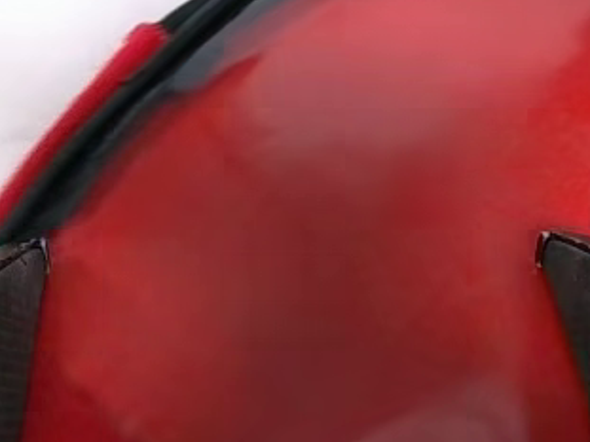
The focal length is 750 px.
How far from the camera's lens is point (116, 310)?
9.6 centimetres

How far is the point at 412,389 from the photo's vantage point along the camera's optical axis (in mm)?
97

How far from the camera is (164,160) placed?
106 millimetres

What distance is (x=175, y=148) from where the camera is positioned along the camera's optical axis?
0.107 metres

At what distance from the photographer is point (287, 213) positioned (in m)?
0.105

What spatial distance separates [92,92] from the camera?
11.0 centimetres

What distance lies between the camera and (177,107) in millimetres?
110

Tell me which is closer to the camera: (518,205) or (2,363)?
(2,363)

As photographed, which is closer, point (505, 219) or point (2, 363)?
point (2, 363)

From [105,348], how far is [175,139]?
32 mm

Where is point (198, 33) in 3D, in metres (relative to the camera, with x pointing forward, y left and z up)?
(0.115, 0.015, 0.029)

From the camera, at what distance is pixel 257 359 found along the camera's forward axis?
0.313 ft

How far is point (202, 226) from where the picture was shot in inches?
4.04

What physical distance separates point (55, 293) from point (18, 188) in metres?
0.017

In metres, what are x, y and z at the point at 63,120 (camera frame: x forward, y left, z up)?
(0.109, 0.035, 0.015)

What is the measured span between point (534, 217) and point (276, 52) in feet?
0.148

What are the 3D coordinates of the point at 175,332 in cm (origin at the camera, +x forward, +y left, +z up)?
(9.6, 1.5, -1.4)

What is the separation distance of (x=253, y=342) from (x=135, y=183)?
0.028m
